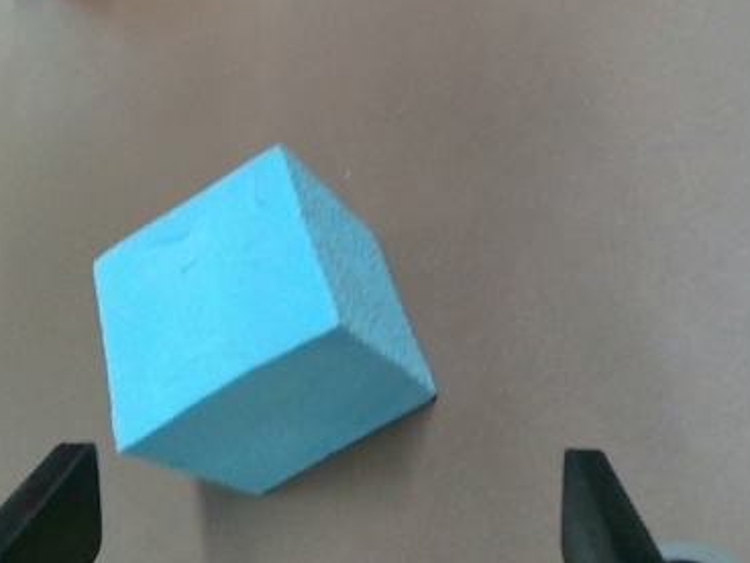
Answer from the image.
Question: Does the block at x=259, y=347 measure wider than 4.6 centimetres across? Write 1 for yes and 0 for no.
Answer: 1

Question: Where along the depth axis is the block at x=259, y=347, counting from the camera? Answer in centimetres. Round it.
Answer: 18

